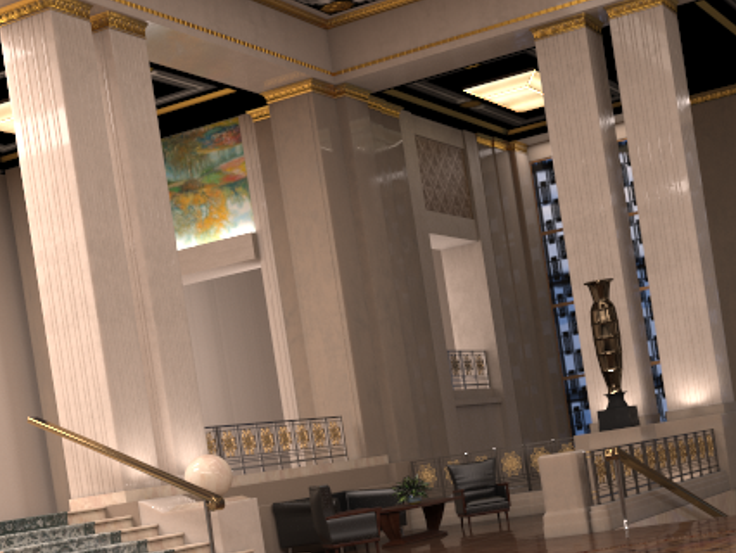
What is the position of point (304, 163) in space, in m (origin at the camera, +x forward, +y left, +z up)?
(21.46, 0.88, 1.54)

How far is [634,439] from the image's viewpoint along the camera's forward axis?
18292 millimetres

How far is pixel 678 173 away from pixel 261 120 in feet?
20.4

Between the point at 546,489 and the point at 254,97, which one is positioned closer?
the point at 546,489

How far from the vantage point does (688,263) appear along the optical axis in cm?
1974

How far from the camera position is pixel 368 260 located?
21749 millimetres

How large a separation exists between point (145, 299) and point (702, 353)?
7.26 m

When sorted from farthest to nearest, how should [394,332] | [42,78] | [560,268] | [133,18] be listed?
[560,268] → [394,332] → [133,18] → [42,78]

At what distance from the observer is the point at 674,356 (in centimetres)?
1976

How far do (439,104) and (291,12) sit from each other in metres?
4.48

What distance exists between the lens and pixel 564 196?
67.3 ft

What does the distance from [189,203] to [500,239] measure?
6.28 meters

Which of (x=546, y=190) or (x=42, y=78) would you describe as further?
(x=546, y=190)

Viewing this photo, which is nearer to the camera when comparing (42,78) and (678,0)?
(42,78)

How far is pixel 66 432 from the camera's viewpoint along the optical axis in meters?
15.3

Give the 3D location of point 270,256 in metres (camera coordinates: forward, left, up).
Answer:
(22.50, 1.43, 0.28)

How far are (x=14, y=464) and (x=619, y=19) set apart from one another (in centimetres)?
1079

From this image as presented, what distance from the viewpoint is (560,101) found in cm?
2062

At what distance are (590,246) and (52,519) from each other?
856 centimetres

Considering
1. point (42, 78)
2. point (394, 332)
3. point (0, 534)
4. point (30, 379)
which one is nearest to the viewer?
point (0, 534)

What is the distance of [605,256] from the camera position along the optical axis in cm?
2023

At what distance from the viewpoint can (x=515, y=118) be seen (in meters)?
26.9

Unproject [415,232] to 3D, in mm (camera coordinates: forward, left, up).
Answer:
(23730, -721, 651)
